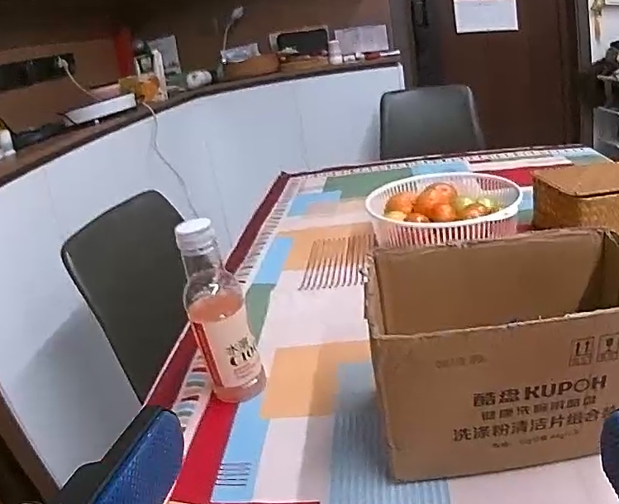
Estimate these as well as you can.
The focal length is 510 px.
distance from camera to the spot at pixel (588,27):
2.097m.
depth at the spot at pixel (339,232):
0.954m.
distance the spot at pixel (588,27) to the spot at pixel (530,189):
1.747m.
